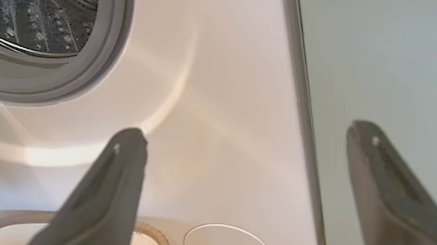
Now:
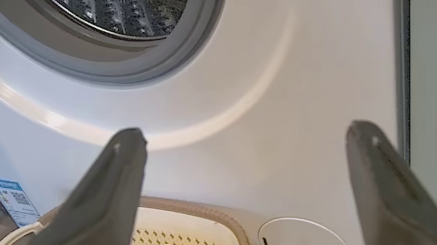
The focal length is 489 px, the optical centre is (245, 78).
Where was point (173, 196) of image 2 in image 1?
hidden
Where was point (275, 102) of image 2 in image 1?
[187, 112]
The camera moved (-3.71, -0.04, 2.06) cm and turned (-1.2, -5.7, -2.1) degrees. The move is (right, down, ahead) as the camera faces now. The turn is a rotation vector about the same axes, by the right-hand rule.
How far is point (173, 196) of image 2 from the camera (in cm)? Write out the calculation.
Same point in image 1: hidden, so can't triangulate
Estimated depth ≈ 58.7 cm
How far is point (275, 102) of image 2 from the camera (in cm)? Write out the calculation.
Same point in image 1: (187, 112)
Lens distortion: small
Corrected for the turn = (187, 112) rotated by (1.2, 5.7, 2.1) degrees = (235, 100)
Disparity in x = 235 − 275 = -40 px
Pixels from centre = 235 − 245 = -10 px
Depth = (focal length × move right − pixels from centre × move ahead) ÷ disparity = (489 × (-3.71) − (-10) × 2.06) ÷ (-40) = (-1814.19 − (-20.6)) ÷ (-40) = -1793.59 ÷ (-40) = 44.8 cm
